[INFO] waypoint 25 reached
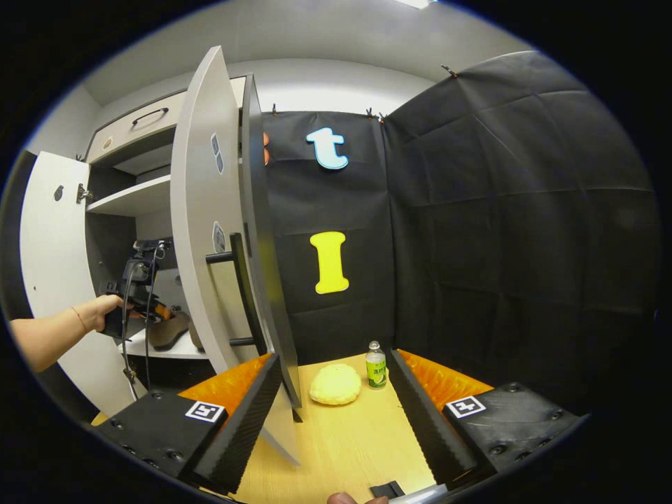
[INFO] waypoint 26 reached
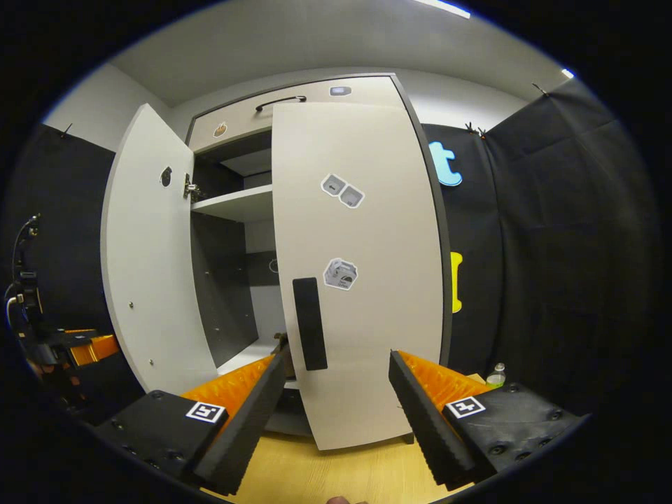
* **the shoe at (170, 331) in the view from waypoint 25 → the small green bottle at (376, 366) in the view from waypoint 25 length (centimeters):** 62.2
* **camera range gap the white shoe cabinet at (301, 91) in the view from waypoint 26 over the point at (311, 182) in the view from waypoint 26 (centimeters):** 5.9
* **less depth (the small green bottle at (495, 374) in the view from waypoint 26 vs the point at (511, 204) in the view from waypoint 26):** small green bottle at (495, 374) in the view from waypoint 26
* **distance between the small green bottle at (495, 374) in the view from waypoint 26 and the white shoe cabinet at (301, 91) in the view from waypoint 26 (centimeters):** 102.9
